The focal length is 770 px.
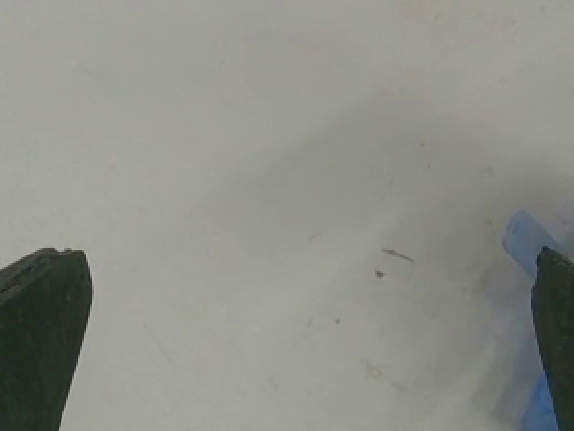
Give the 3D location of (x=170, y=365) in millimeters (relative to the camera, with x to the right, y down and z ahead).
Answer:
(-47, 61, 317)

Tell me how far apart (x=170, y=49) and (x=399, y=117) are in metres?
0.146

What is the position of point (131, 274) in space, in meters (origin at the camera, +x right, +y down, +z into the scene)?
(-0.069, 0.026, 0.347)

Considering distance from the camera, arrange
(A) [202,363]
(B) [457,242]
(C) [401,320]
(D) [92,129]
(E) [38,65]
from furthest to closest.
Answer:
1. (E) [38,65]
2. (D) [92,129]
3. (B) [457,242]
4. (C) [401,320]
5. (A) [202,363]

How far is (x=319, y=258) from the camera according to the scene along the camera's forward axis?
14.37 inches

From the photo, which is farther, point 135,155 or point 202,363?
point 135,155

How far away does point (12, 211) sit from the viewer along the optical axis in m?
0.364

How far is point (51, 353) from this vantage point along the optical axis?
0.438 feet

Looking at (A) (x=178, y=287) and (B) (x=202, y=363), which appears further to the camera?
(A) (x=178, y=287)

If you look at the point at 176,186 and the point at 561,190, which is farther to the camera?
the point at 561,190

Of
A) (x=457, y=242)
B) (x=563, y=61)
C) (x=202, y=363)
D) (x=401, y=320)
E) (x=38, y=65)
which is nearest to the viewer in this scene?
(x=202, y=363)

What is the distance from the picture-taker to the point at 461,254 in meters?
0.376

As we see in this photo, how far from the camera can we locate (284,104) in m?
0.443

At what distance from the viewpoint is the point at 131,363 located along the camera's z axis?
12.42 inches

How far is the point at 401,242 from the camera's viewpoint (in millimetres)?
378

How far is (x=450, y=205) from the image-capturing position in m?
0.399

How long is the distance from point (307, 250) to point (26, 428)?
25.1 centimetres

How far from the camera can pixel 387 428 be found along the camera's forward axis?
307mm

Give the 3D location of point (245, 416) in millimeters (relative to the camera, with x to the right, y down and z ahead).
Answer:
(-16, 78, 304)

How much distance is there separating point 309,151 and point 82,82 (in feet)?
0.449

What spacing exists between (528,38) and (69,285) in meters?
0.455

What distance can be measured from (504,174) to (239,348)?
0.614 ft

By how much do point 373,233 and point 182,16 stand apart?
212mm
